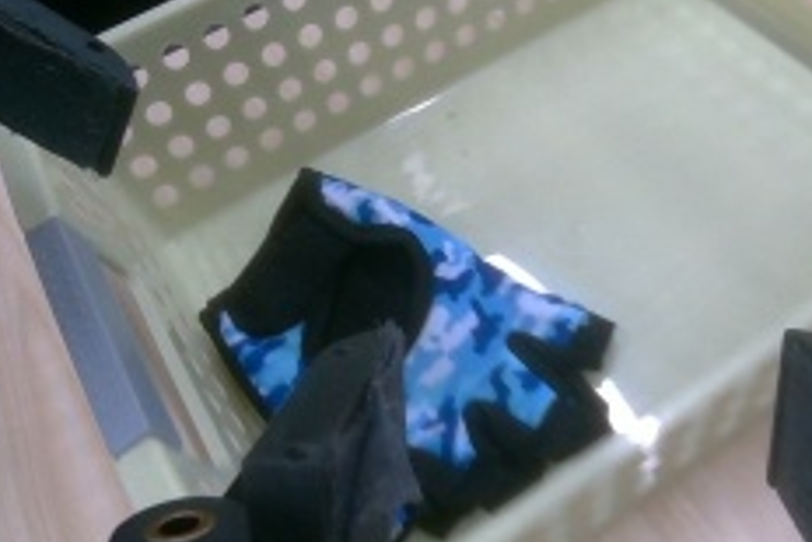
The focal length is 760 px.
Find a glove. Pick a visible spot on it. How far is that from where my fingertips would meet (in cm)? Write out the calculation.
Where the fingertips would meet: pixel (580, 376), depth ≈ 11.2 cm
Glove: pixel (358, 267), depth ≈ 24.5 cm
Forward = object depth - fingertip depth = 24.5 - 11.2 = 13.3 cm
Right of the fingertips ≈ -6.1 cm
Down from the fingertips ≈ -2.7 cm
Straight-line distance = √(forward² + right² + down²) = √(13.3² + (-6.1)² + (-2.7)²) = 14.9 cm
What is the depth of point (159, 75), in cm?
25.4
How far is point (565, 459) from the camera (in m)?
0.237
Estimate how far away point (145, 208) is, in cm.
28.5
